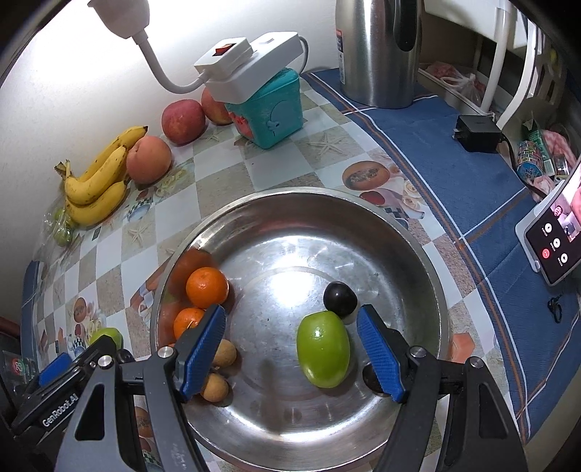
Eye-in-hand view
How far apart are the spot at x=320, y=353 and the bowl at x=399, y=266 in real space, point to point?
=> Roughly 9.0 cm in a straight line.
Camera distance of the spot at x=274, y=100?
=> It's 20.1 cm away.
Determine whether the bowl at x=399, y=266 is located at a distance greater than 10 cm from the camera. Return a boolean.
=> true
